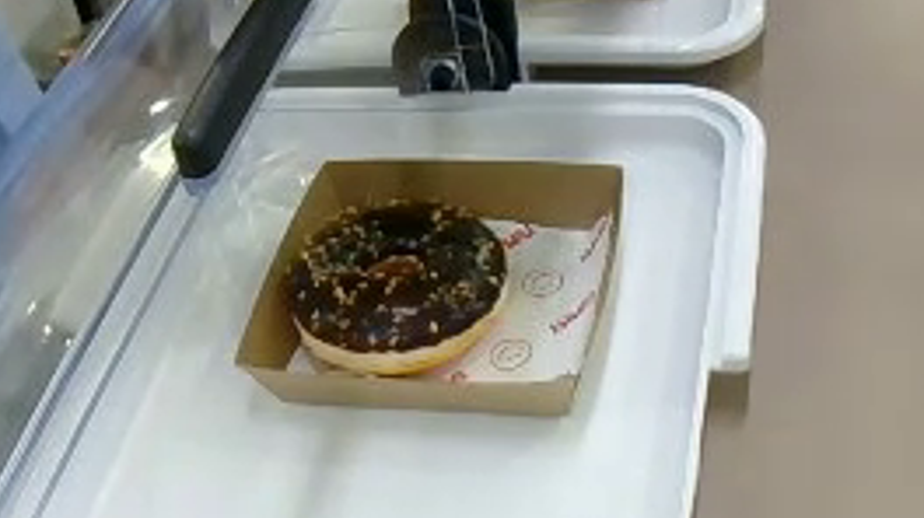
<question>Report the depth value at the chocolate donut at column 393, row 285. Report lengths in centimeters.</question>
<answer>52.4 cm</answer>
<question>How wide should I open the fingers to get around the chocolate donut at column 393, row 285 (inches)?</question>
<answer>3.6 in</answer>
